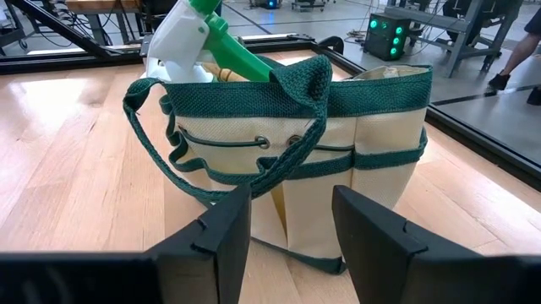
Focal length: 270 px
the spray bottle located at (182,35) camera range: 158 mm
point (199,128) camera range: 153 mm
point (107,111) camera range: 439 mm
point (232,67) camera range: 173 mm
